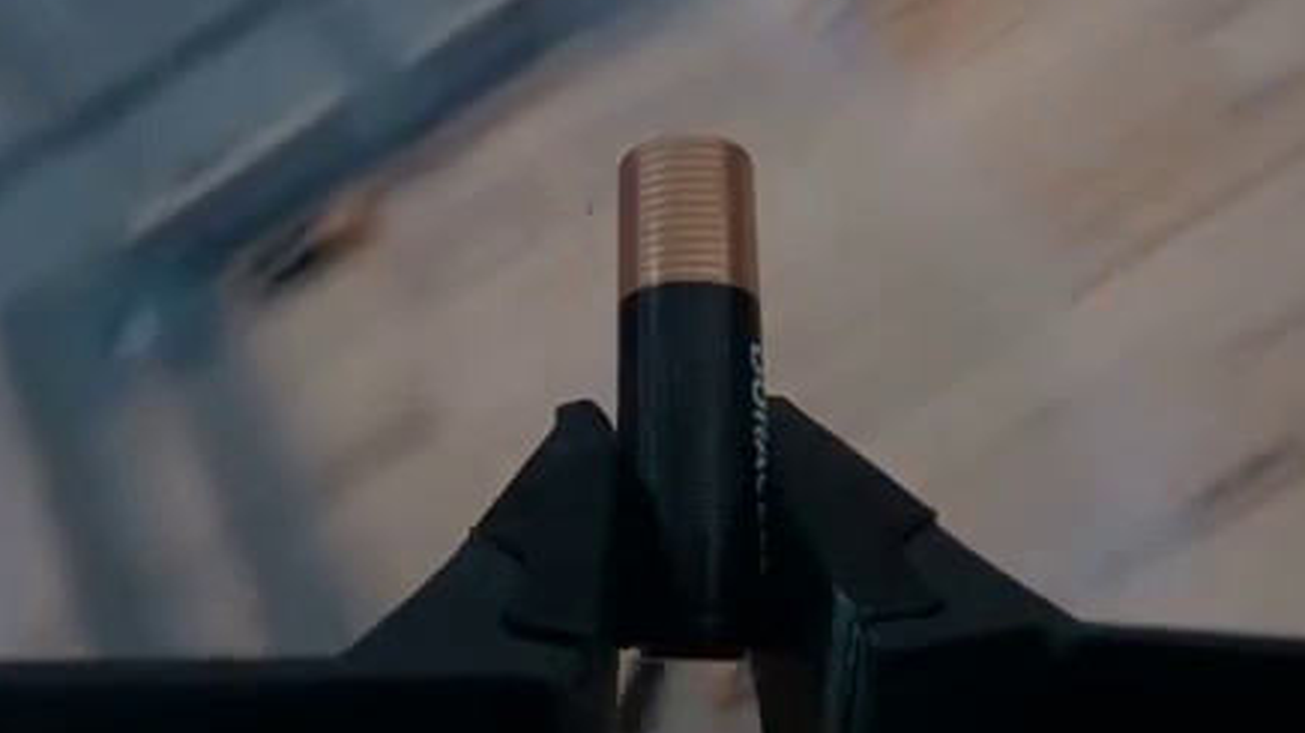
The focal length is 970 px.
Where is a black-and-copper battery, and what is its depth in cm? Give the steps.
Location: (692, 384)
Endpoints: (691, 139), (691, 656)
Size in the image = 656 - 139 = 517 px
Real size: about 4.8 cm
Depth = focal length * real size / size in the image = 970 * 4.8 / 517 = 9.0 cm
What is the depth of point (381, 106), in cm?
34.9
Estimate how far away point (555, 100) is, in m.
0.36
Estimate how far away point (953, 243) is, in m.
0.30
